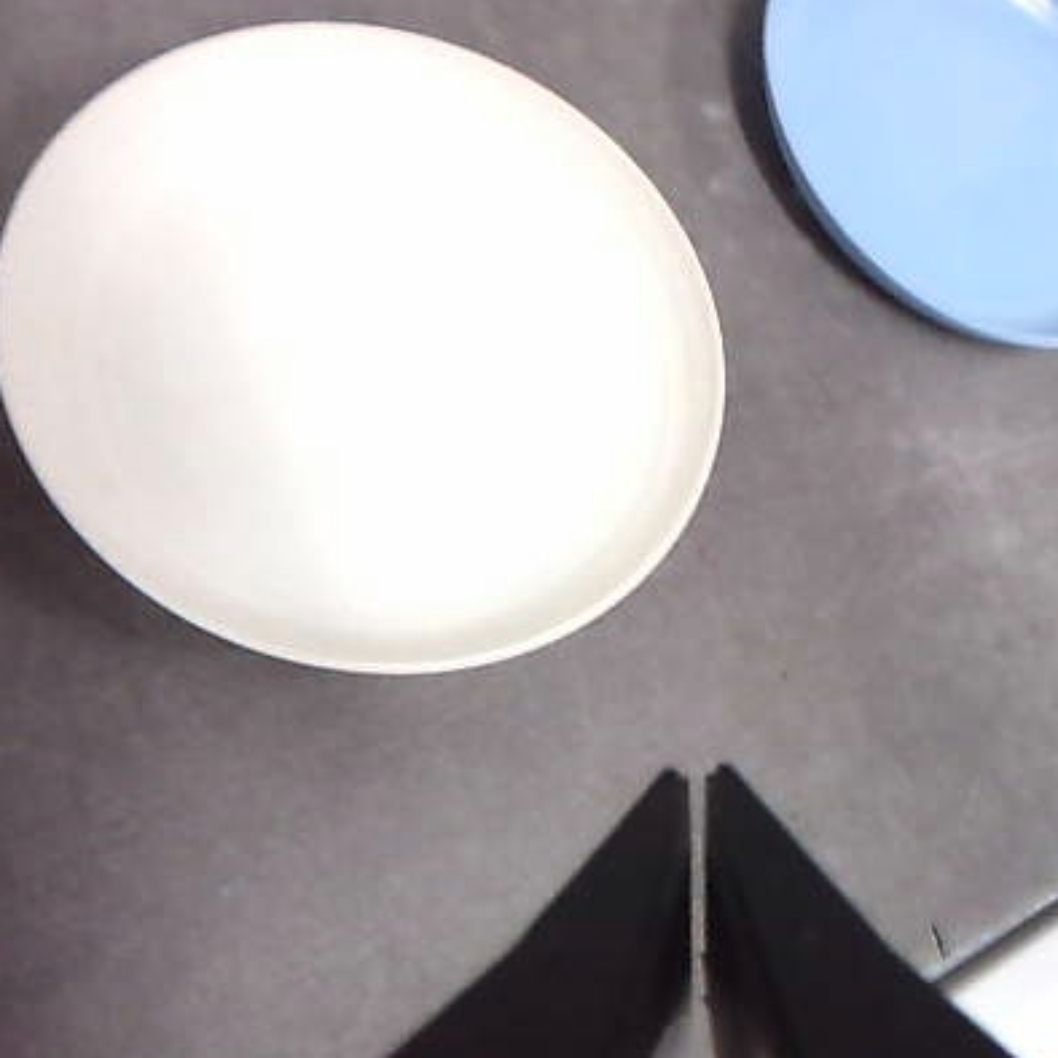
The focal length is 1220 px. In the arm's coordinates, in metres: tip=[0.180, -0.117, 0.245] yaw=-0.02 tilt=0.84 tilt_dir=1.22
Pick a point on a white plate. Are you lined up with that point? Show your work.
White plate: at (353, 347)
Going straight down, the gripper lands at: (407, 967)
Error right in the image ≈ -0.034 m
Error up in the image ≈ 0.173 m
Image right, in the arm's axes = (cos(yaw), sin(yaw)) = (cos(-0.02), sin(-0.02)) = (1.000, -0.020)
Image up, in the arm's axes = (-sin(yaw), cos(yaw)) = (0.020, 1.000)
Move = error right × image right + error up × image up = -0.034 × (1.000, -0.020) + 0.173 × (0.020, 1.000) = (-0.031, 0.174) m
New position = tip + move = (0.180, -0.117) + (-0.031, 0.174) = (0.149, 0.057) m
Distance to move = √((-0.031)² + 0.174²) = 0.177 m
Lined up (within 0.02 m)? 0.177 ≥ 0.02, so no
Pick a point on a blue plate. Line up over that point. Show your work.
Blue plate: at (984, 116)
Going straight down, the gripper lands at: (407, 967)
Error right in the image ≈ 0.199 m
Error up in the image ≈ 0.330 m
Image right, in the arm's axes = (cos(yaw), sin(yaw)) = (cos(-0.02), sin(-0.02)) = (1.000, -0.020)
Image up, in the arm's axes = (-sin(yaw), cos(yaw)) = (0.020, 1.000)
Move = error right × image right + error up × image up = 0.199 × (1.000, -0.020) + 0.330 × (0.020, 1.000) = (0.206, 0.326) m
New position = tip + move = (0.180, -0.117) + (0.206, 0.326) = (0.386, 0.209) m
Distance to move = √(0.206² + 0.326²) = 0.386 m
Lined up to begin with (within 0.02 m)? 0.386 ≥ 0.02, so no
